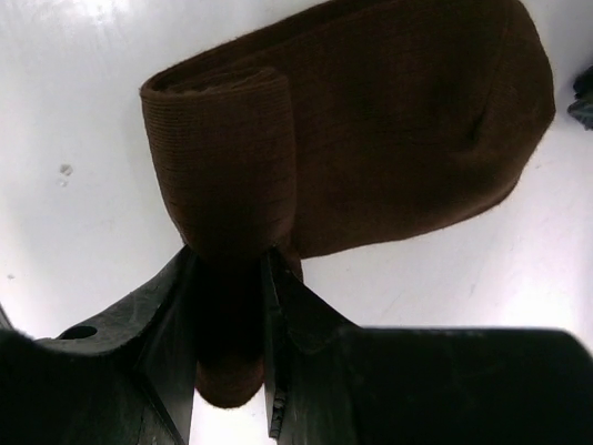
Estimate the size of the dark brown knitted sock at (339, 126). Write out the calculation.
Physical span: about 12.7 cm
Edges: (159, 178), (548, 67)
Apparent span = sqrt((548 - 159)^2 + (178 - 67)^2) = 405 px
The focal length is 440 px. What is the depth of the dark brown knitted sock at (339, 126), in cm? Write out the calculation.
Distance from the camera = focal length * physical span / apparent span = 440 * 12.7 / 405 = 13.8 cm
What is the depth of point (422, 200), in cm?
15.5
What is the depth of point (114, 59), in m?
0.136
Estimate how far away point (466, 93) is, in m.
0.138
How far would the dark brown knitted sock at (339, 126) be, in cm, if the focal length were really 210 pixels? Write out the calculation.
Distance from the camera = focal length * physical span / apparent span = 210 * 12.7 / 405 = 6.6 cm
